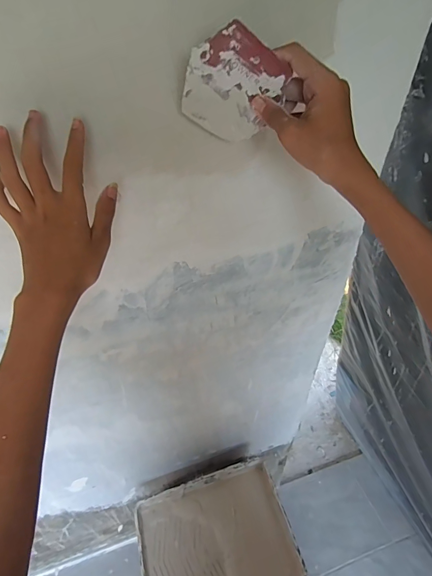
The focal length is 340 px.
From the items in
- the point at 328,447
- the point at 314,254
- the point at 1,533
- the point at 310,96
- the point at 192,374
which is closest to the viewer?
the point at 1,533

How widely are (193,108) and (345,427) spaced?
4.780ft

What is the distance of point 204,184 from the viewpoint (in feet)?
1.407

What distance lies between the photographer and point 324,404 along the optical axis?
1.563 m

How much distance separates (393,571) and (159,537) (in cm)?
80.9

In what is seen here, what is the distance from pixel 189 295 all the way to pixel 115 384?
0.738ft

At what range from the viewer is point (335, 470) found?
1327 millimetres

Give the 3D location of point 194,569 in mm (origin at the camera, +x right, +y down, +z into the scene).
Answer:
(-48, 642, 765)

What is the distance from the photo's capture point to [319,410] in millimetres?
1544

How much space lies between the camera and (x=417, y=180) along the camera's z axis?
0.587m

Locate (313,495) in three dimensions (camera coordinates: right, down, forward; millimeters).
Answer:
(359, 762, 1241)

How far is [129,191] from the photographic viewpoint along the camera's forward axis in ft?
1.317

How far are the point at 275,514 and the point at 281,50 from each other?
3.055 feet

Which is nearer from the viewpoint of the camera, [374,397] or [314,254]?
[314,254]

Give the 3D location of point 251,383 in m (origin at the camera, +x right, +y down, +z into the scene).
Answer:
(0.079, 0.210, 0.751)

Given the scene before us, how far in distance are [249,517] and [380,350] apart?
0.534 meters

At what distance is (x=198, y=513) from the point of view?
83.9 centimetres

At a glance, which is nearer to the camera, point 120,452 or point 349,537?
point 120,452

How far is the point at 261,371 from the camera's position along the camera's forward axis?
735 millimetres

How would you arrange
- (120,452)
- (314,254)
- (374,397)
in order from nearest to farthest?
1. (314,254)
2. (120,452)
3. (374,397)

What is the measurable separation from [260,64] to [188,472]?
3.260 feet

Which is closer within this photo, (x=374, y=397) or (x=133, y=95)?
(x=133, y=95)

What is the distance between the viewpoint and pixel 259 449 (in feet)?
3.313
